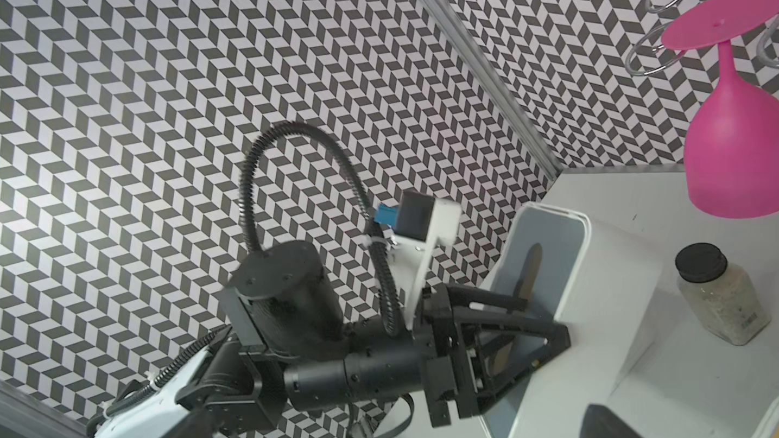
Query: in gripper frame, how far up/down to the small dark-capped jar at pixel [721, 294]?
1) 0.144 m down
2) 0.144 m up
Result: 1
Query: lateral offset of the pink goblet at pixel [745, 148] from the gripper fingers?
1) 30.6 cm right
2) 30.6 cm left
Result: 1
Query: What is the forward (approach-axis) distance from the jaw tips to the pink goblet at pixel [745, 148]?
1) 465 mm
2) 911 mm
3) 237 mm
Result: 3
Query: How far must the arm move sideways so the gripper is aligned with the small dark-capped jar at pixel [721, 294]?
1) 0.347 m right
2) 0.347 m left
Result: 1
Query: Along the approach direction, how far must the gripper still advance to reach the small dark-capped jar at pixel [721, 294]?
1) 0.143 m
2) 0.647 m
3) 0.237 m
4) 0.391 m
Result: 3
